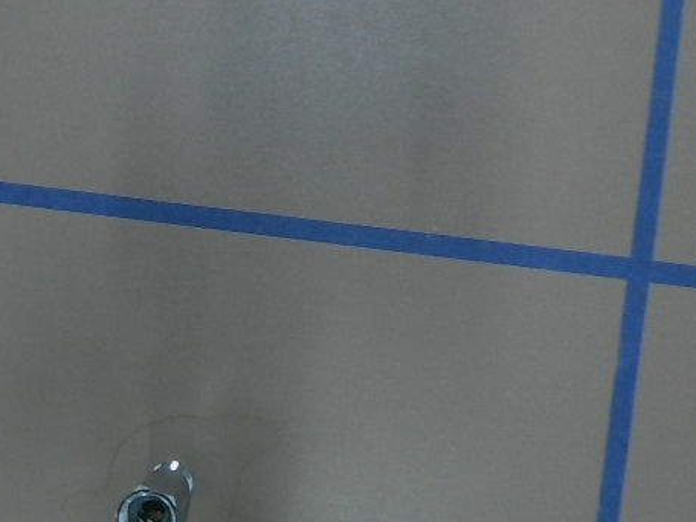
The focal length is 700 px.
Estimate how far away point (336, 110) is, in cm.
32.5
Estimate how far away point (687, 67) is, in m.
0.317
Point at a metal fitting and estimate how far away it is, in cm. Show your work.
Location: (150, 518)
Endpoints: (118, 509), (183, 520)
Span in pixels = √((183 − 118)² + (520 − 509)²) = 66 px
Actual span ≈ 2.5 cm
Depth = focal length × actual span / span in pixels = 700 × 2.5 / 66 = 26.5 cm
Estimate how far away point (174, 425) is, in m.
0.332
